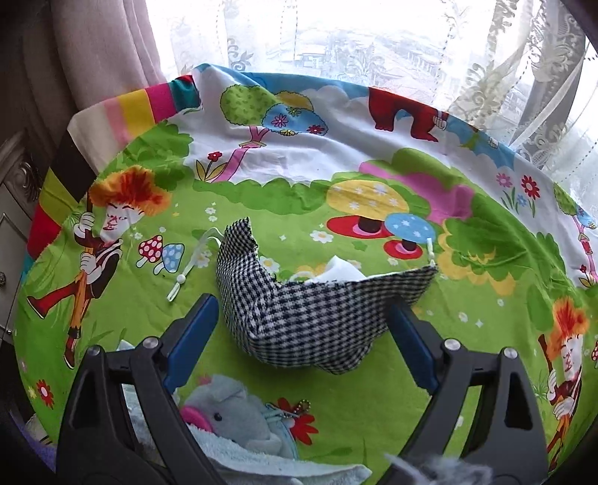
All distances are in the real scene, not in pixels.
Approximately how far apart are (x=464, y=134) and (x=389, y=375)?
322 millimetres

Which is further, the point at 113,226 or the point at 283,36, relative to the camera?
the point at 283,36

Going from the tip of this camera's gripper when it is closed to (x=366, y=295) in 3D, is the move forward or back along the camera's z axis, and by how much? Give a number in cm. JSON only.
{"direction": "back", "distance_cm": 2.4}

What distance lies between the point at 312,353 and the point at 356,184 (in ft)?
0.617

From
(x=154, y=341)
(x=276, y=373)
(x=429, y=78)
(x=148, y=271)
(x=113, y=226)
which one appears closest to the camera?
(x=154, y=341)

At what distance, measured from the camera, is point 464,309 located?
0.157m

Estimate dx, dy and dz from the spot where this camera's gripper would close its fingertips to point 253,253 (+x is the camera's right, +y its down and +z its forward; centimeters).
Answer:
(-3.0, -2.4, 0.5)

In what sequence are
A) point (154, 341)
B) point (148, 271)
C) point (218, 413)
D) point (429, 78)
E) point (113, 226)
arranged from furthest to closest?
1. point (429, 78)
2. point (113, 226)
3. point (148, 271)
4. point (218, 413)
5. point (154, 341)

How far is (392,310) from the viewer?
101 mm

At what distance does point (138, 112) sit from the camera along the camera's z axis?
0.229m

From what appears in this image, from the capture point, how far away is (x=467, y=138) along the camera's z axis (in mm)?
249

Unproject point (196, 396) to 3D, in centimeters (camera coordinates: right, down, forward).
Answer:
(-6.6, 10.2, 10.3)

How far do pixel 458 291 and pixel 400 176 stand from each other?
151mm

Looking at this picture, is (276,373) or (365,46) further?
(365,46)

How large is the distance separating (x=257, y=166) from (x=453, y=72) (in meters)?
0.308

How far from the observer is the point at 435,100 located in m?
0.258

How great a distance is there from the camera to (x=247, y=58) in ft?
1.038

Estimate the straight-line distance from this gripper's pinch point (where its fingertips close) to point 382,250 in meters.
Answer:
0.101

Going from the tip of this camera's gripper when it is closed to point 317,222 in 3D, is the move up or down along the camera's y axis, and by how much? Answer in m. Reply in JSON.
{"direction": "up", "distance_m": 0.045}

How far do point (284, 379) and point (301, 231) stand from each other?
128 millimetres

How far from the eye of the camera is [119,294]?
0.548 ft

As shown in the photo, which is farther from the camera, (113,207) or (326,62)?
(326,62)

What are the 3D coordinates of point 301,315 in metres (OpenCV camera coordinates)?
(0.000, 0.038, 0.101)

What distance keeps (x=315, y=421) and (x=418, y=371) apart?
0.096 metres

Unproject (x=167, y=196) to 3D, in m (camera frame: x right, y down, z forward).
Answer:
(-0.166, -0.044, 0.246)

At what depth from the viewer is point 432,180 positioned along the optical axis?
0.237 meters

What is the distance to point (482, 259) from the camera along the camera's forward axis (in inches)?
7.30
